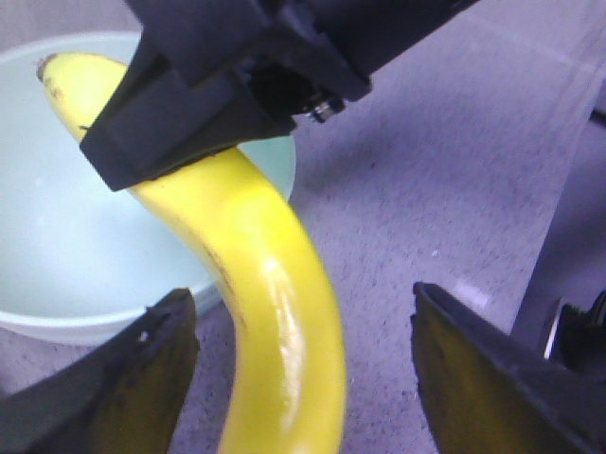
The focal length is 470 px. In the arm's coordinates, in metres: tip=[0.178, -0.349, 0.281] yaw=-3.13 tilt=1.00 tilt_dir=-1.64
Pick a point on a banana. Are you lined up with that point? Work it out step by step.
Banana: at (276, 285)
Spot straight below the gripper: (286, 375)
Offset right in the image ≈ -0.006 m
Offset up in the image ≈ 0.026 m
Image right, in the arm's axes = (cos(yaw), sin(yaw)) = (cos(-3.13), sin(-3.13)) = (-1.000, -0.012)
Image up, in the arm's axes = (-sin(yaw), cos(yaw)) = (0.012, -1.000)
Move = offset right × image right + offset up × image up = -0.006 × (-1.000, -0.012) + 0.026 × (0.012, -1.000) = (0.006, -0.026) m
New position = tip + move = (0.178, -0.349) + (0.006, -0.026) = (0.184, -0.375) m
Length of the move = √(0.006² + (-0.026)²) = 0.027 m
Lined up (within 0.02 m)? 0.027 ≥ 0.02, so no
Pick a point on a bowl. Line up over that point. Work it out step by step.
Bowl: at (57, 228)
Spot straight below the gripper: (286, 375)
Offset right in the image ≈ -0.132 m
Offset up in the image ≈ 0.121 m
Image right, in the arm's axes = (cos(yaw), sin(yaw)) = (cos(-3.13), sin(-3.13)) = (-1.000, -0.012)
Image up, in the arm's axes = (-sin(yaw), cos(yaw)) = (0.012, -1.000)
Move = offset right × image right + offset up × image up = -0.132 × (-1.000, -0.012) + 0.121 × (0.012, -1.000) = (0.133, -0.119) m
New position = tip + move = (0.178, -0.349) + (0.133, -0.119) = (0.311, -0.468) m
Length of the move = √(0.133² + (-0.119)²) = 0.178 m
Already lined up (within 0.02 m)? 0.178 ≥ 0.02, so no
